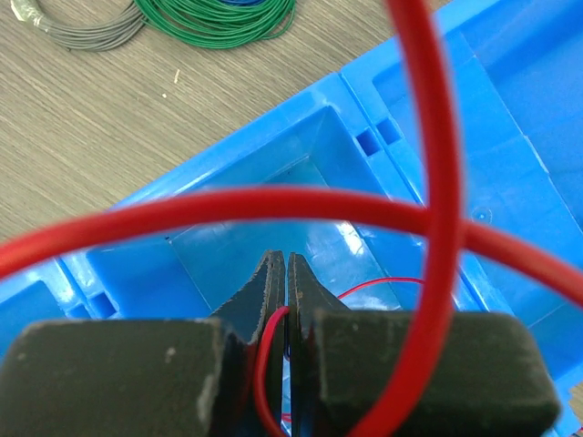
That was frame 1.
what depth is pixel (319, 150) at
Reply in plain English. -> The scene depth at pixel (319, 150) is 23.5 centimetres.
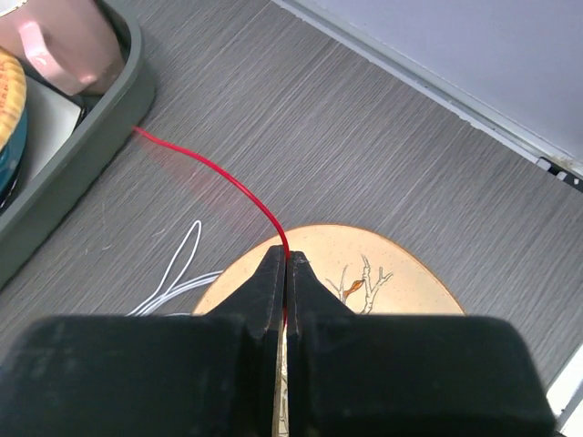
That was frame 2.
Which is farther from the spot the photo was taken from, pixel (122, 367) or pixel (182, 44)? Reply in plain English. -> Checking pixel (122, 367) against pixel (182, 44), the farther from the camera turns out to be pixel (182, 44).
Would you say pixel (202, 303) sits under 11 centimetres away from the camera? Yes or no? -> No.
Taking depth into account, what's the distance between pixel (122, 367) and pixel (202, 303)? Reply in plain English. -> distance from pixel (122, 367) to pixel (202, 303) is roughly 23.1 centimetres
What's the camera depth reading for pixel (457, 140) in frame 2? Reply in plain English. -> The z-distance from the camera to pixel (457, 140) in frame 2 is 29.1 centimetres.
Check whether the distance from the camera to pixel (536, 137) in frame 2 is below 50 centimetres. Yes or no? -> Yes.
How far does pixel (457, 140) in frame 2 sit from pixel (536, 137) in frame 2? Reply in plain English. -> From pixel (536, 137) in frame 2 to pixel (457, 140) in frame 2 it is 6.8 centimetres.
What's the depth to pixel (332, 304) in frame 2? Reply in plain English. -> Measured from the camera, pixel (332, 304) in frame 2 is 8.9 centimetres away.
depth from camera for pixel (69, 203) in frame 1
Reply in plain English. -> Pixel (69, 203) in frame 1 sits 26.6 centimetres from the camera.
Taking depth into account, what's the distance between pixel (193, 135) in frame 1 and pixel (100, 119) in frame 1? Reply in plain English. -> Pixel (193, 135) in frame 1 and pixel (100, 119) in frame 1 sit about 7.1 centimetres from each other.
